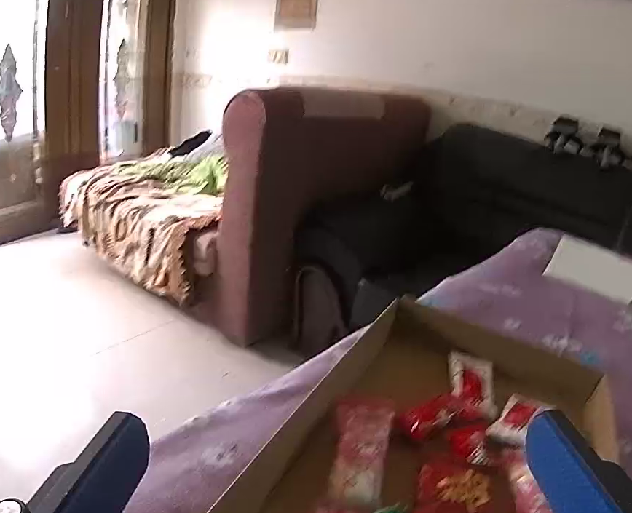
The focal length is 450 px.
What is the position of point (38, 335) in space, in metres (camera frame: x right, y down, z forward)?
(-1.139, 0.302, 1.563)

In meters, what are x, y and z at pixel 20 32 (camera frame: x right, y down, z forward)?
(-1.854, -1.427, 2.102)

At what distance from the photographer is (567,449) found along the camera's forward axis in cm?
8.0

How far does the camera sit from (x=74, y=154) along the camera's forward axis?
8.803 feet

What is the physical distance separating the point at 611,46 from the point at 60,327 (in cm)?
252.6

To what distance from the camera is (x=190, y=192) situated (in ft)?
6.807

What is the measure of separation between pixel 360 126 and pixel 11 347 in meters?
1.610

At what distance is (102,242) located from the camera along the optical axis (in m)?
2.092

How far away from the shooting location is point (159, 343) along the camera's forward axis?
5.301ft

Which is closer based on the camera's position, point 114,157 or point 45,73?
point 45,73

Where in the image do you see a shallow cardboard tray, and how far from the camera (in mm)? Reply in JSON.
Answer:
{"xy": [242, 508], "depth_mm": 206}

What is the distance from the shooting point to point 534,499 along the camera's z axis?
0.725 feet

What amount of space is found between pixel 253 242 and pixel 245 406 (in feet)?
3.819

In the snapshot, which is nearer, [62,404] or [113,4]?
[62,404]

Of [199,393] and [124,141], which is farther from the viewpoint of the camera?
[124,141]

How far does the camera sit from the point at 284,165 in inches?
54.99

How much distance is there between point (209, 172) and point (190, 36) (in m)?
1.530

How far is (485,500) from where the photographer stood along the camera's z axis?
0.711ft
